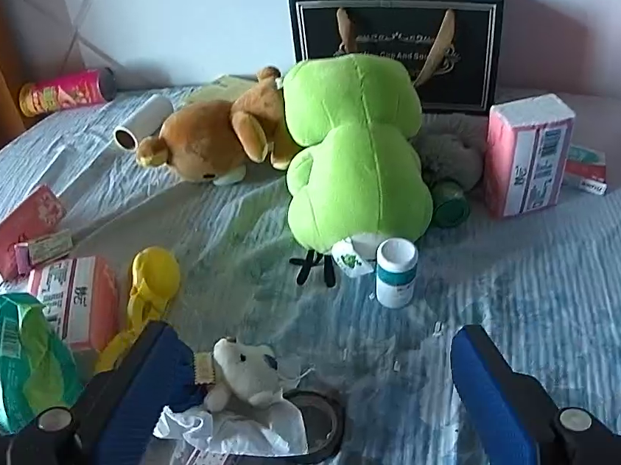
If you tore the picture into two strips with a vertical tear separating the large green plush at (x=354, y=109) from the yellow toy, which strip would the yellow toy be on, the right or left strip?
Left.

After an up-down flip of the picture, where would the yellow toy sit relative to the large green plush at (x=354, y=109): right or left?
Left.

